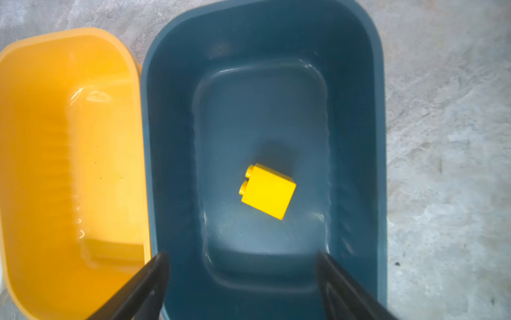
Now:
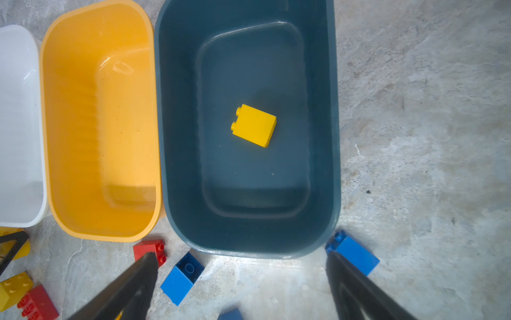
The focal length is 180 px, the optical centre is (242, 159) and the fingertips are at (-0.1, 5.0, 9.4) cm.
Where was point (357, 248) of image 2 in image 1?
out of view
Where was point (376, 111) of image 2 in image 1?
[409, 173]
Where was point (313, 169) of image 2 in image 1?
[335, 236]
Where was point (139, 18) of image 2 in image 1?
[116, 50]
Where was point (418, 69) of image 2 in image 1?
[460, 128]
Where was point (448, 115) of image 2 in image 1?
[492, 183]
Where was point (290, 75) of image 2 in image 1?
[310, 126]
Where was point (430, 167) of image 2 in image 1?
[469, 240]
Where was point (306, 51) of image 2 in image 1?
[330, 100]
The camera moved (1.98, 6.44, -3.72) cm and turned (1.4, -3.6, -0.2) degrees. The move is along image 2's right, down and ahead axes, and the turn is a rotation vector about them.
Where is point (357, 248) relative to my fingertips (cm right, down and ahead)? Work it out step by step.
In image 1: out of view, so can't triangulate
Depth ≈ 18.7 cm
Right of the camera ≈ 12.0 cm
Down from the camera ≈ 8.7 cm
From the fingertips = (right, down, depth) - fingertips = (12.0, 8.7, 18.7) - (-0.1, 5.0, 9.4) = (12.1, 3.7, 9.3) cm
Between the fingers? no
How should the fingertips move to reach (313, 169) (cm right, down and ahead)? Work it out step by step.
In image 1: (335, 236)
Lens distortion: small
Without the rotation = (335, 236) rotated by (-1.4, 3.6, 0.2) degrees = (351, 245)
Parallax in y = 245 - 169 = 76 px
Pixels from centre = 245 - 159 = 86 px
Depth = (focal length * move down - pixels from centre * move ahead) / parallax = (180 * 6.44 - 86 * (-3.72)) / 76 = (1159.2 - (-319.92)) / 76 = 1479.12 / 76 = 19.5 cm
Right of the camera = (x - centre x) * depth / focal length = (313 - 242) * 19.5 / 180 = 7.7 cm
Down from the camera = (y - centre y) * depth / focal length = (169 - 159) * 19.5 / 180 = 1.1 cm
From the fingertips = (right, down, depth) - fingertips = (7.7, 1.1, 19.5) - (-0.1, 5.0, 9.4) = (7.8, -3.9, 10.1) cm
Between the fingers? no
